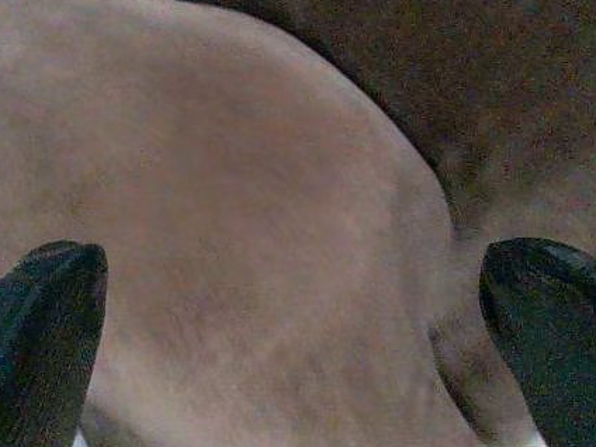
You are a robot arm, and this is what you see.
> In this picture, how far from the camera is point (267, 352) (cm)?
I'd estimate 45.6 cm.
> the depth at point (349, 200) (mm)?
It's 588 mm away.
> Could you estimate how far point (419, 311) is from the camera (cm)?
Roughly 54.6 cm.
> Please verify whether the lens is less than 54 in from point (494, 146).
yes
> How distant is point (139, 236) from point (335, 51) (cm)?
It comes to 43.2 cm.
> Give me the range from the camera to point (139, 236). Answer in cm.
Roughly 47.2 cm.
